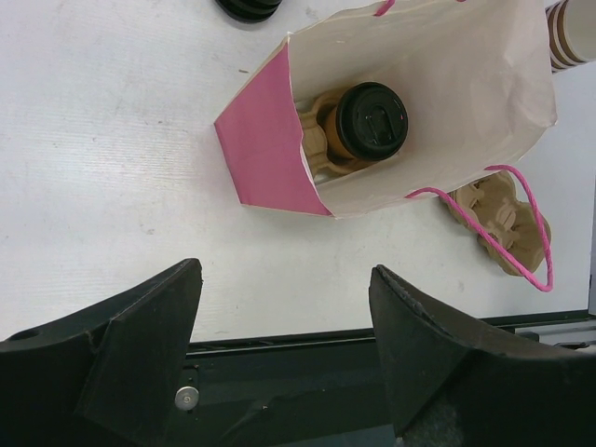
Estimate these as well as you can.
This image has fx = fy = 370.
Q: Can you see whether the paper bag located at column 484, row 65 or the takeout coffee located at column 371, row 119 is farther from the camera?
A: The takeout coffee
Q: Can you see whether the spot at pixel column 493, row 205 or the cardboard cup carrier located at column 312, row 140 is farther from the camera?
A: The spot at pixel column 493, row 205
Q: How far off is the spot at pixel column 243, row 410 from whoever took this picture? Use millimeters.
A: About 485 mm
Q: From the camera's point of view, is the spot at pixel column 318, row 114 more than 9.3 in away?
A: Yep
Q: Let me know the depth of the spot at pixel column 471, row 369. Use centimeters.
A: About 6.1 cm
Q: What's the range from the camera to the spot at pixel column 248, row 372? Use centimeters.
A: About 48.5 cm
